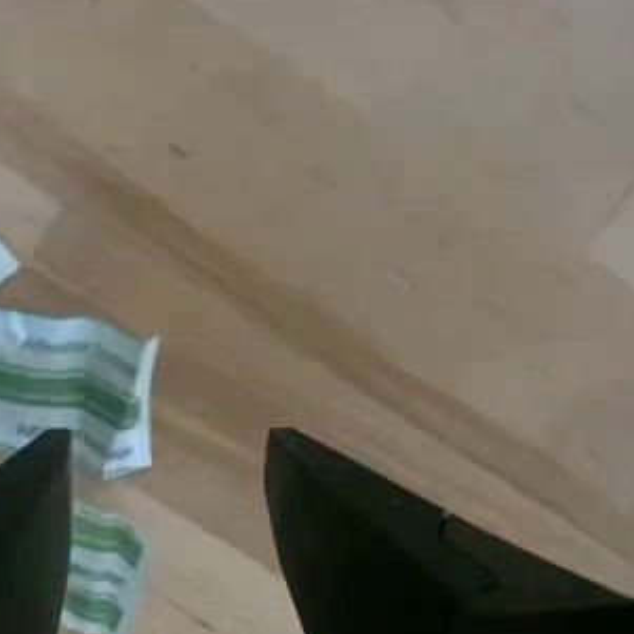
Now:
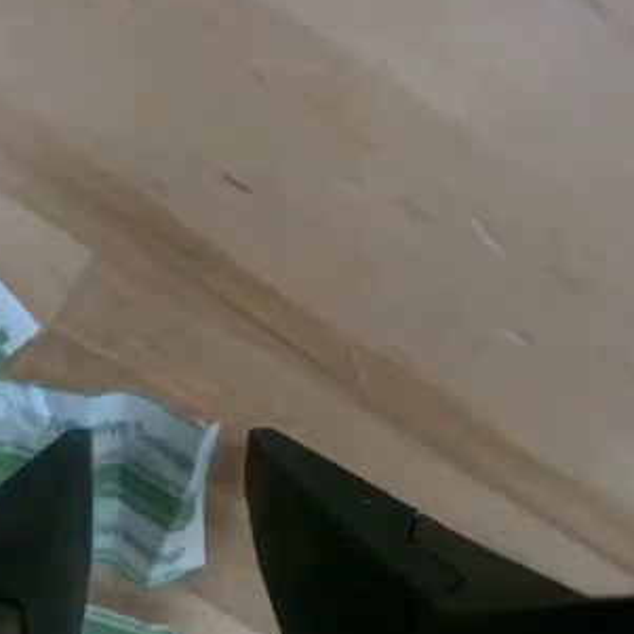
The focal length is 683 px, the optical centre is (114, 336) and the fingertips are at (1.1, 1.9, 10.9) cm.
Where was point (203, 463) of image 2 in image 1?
[145, 372]
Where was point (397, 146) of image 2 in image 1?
[308, 126]
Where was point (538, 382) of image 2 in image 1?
[418, 316]
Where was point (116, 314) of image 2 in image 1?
[79, 255]
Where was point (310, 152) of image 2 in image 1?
[239, 129]
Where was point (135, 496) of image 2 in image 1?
[92, 402]
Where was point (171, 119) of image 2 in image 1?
[128, 99]
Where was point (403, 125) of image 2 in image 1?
[313, 109]
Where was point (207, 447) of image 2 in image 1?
[148, 358]
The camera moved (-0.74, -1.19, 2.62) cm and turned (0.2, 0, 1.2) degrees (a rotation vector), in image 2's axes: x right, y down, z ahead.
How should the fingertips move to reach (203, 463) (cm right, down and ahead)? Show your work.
Same point in image 1: (145, 372)
Lens distortion: small
Without the rotation = (145, 372) rotated by (-0.2, 0, -1.2) degrees = (146, 374)
Disparity in y = 374 − 463 = -89 px
Pixels from centre = 374 − 336 = 38 px
Depth = (focal length × move down − pixels from centre × move ahead) / disparity = (683 × (-1.19) − 38 × 2.62) / (-89) = (-812.77 − 99.56) / (-89) = -912.33 / (-89) = 10.3 cm
Right of the camera = (x − centre x) × depth / focal length = (203 − 114) × 10.3 / 683 = 1.3 cm
Down from the camera = (y − centre y) × depth / focal length = (463 − 336) × 10.3 / 683 = 1.9 cm
From the fingertips = (right, down, depth) − fingertips = (1.3, 1.9, 10.3) − (1.1, 1.9, 10.9) = (0.2, 0.0, -0.6) cm
Between the fingers? yes
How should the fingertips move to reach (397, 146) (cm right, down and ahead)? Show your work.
Same point in image 1: (308, 126)
Lens distortion: small
Without the rotation = (308, 126) rotated by (-0.2, 0, -1.2) degrees = (303, 125)
Disparity in x = 303 − 397 = -94 px
Pixels from centre = 303 − 114 = 189 px
Depth = (focal length × move right − pixels from centre × move ahead) / disparity = (683 × (-0.74) − 189 × 2.62) / (-94) = (-505.42 − 495.18) / (-94) = -1000.6 / (-94) = 10.6 cm
Right of the camera = (x − centre x) × depth / focal length = (397 − 114) × 10.6 / 683 = 4.4 cm
Down from the camera = (y − centre y) × depth / focal length = (146 − 336) × 10.6 / 683 = -2.9 cm
From the fingertips = (right, down, depth) − fingertips = (4.4, -2.9, 10.6) − (1.1, 1.9, 10.9) = (3.3, -4.8, -0.3) cm
Between the fingers? no
